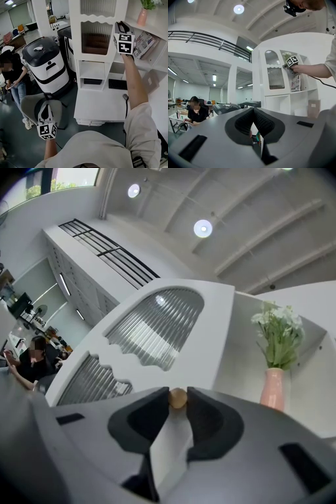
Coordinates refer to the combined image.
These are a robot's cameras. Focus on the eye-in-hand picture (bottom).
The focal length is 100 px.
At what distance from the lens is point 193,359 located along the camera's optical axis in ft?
0.429

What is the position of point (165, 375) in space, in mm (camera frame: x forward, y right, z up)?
(125, -4, -52)

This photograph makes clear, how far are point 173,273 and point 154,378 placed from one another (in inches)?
135.03

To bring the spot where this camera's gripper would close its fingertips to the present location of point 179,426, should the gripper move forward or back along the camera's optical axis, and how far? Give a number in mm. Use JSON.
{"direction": "back", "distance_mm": 23}

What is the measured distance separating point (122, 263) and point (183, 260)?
2259mm

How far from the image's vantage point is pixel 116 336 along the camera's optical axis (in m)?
0.200

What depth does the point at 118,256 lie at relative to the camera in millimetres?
2055

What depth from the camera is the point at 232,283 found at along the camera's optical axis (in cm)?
365.0

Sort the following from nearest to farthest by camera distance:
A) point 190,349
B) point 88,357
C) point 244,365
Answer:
1. point 190,349
2. point 88,357
3. point 244,365

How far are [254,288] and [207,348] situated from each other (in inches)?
202.73

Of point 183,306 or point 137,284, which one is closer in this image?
point 183,306

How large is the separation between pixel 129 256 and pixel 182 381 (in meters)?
3.182

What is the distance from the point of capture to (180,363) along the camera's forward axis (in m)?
0.132

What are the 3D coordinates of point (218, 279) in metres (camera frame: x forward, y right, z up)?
(3.813, 2.233, 2.621)

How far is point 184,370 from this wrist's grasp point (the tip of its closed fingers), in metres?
0.026

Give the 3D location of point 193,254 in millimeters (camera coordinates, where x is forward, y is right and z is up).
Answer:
(3350, 993, 3415)

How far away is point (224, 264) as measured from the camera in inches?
122.81

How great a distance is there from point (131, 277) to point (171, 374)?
8.471ft

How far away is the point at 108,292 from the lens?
1.577m

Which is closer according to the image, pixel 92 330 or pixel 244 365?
pixel 92 330

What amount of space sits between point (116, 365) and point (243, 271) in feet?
16.416

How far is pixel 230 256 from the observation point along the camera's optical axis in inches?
108.10

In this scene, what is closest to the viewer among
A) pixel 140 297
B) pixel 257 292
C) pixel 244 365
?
pixel 140 297

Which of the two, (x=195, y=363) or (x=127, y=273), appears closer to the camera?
(x=195, y=363)

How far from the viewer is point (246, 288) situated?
3418 millimetres

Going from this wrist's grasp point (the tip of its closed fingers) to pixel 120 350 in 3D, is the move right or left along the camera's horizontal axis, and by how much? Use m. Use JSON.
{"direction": "left", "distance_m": 0.091}

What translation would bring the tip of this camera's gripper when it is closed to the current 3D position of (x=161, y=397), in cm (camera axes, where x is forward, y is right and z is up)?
(-1.7, -1.3, -0.6)
